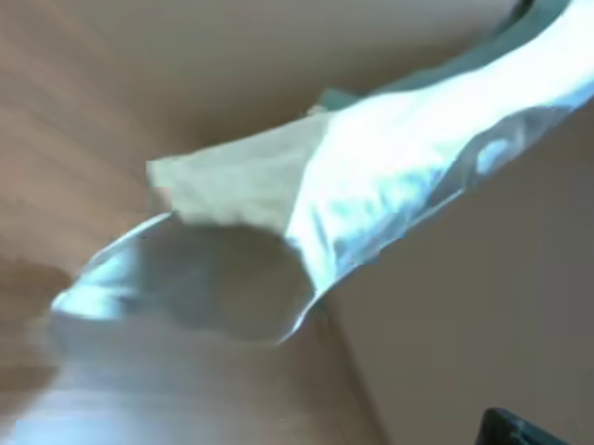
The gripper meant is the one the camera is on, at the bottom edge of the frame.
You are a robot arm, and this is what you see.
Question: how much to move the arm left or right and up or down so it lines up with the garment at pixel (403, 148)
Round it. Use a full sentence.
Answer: To face the garment at pixel (403, 148) head-on, the hand should translate 7 centimetres to the right and 1 centimetre up.

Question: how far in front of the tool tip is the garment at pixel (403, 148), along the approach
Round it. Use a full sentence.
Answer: In the gripper's forward direction, the gap from the tips to the garment at pixel (403, 148) measures 15 centimetres.

